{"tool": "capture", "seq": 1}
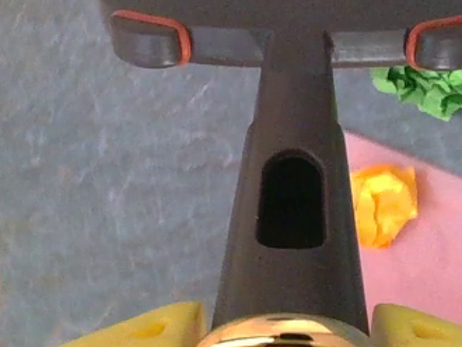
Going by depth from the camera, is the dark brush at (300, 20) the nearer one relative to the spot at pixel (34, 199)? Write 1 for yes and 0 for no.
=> 1
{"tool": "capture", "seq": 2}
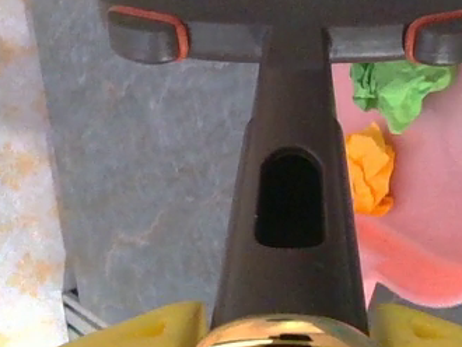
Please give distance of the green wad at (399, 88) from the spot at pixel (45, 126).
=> 58.4 centimetres.
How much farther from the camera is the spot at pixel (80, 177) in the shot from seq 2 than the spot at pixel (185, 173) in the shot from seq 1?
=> 23.1 centimetres.
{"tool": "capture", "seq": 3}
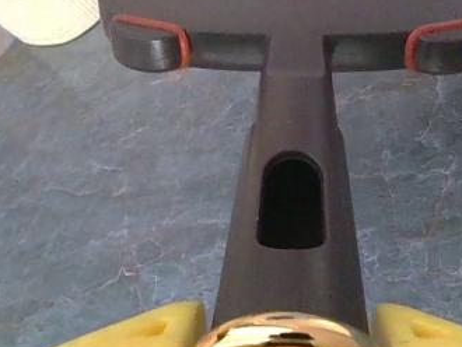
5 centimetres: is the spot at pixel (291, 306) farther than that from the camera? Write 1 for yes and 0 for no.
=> 1
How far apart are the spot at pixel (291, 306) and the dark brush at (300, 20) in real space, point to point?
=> 11.3 centimetres.
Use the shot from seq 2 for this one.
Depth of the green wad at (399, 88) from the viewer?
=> 22.7 centimetres.
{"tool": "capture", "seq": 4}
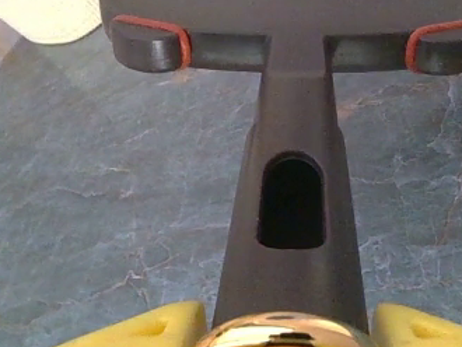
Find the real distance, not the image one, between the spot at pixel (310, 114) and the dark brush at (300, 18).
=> 5.9 centimetres.
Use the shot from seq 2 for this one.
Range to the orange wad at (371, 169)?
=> 28.3 centimetres.
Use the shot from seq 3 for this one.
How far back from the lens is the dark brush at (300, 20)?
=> 16.8 centimetres.
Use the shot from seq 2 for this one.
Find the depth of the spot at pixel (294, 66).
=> 14.4 centimetres.
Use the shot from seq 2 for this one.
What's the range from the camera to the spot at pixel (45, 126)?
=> 72.4 centimetres.
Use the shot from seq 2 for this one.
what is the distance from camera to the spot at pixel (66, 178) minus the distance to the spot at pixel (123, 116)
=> 14.9 centimetres.
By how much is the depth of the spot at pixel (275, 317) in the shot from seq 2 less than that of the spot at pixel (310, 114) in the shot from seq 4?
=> 4.5 centimetres.
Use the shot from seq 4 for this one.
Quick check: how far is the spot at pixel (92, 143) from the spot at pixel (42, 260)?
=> 10.1 centimetres.
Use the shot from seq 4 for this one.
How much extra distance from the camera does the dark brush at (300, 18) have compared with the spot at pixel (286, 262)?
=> 8.3 centimetres.
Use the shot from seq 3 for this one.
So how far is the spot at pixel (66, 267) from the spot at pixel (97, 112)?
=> 14.8 centimetres.
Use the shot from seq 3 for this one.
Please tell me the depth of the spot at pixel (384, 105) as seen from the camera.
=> 27.6 centimetres.
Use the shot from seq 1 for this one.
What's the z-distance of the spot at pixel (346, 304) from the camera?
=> 8.2 centimetres.
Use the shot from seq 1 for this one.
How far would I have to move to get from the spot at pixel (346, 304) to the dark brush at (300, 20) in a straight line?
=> 11.0 centimetres.
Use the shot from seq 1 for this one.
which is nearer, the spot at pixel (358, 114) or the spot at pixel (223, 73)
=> The spot at pixel (358, 114).
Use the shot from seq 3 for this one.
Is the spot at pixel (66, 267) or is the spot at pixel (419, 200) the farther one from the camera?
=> The spot at pixel (66, 267).
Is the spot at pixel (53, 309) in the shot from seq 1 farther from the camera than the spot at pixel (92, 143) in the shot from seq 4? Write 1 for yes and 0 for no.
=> 1
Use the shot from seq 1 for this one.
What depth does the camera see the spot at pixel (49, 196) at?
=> 56.3 centimetres.
